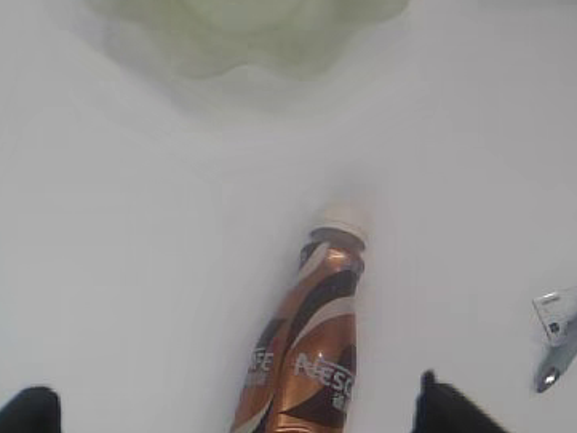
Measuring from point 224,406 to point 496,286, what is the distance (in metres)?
0.18

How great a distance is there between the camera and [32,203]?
472 millimetres

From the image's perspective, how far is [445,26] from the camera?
0.55 meters

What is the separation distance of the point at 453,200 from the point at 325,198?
8.1cm

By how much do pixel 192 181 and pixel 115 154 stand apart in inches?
2.03

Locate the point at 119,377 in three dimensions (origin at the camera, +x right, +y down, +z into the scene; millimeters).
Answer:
(-97, 93, 445)

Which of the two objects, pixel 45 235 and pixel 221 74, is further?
pixel 221 74

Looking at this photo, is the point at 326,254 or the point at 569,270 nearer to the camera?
the point at 326,254

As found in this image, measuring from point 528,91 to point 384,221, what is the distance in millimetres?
136

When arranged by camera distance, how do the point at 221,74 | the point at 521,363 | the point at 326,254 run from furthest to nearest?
the point at 221,74 > the point at 521,363 > the point at 326,254

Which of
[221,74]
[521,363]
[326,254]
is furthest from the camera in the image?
[221,74]

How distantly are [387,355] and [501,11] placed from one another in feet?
0.83

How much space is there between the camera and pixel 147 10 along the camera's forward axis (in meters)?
0.51

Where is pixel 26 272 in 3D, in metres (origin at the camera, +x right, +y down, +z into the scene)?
(-0.156, 0.033, 0.458)

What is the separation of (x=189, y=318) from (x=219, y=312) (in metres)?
0.02

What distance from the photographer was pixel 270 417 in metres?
0.40

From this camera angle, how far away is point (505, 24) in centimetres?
55.3

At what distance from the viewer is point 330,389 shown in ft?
1.33

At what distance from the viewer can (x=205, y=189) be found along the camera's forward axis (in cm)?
48.8

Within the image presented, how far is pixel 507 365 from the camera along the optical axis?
47.6 cm

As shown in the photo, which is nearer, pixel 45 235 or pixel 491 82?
pixel 45 235

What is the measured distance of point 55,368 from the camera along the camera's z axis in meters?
0.44

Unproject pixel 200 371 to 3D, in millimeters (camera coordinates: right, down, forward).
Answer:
(-51, 90, 452)
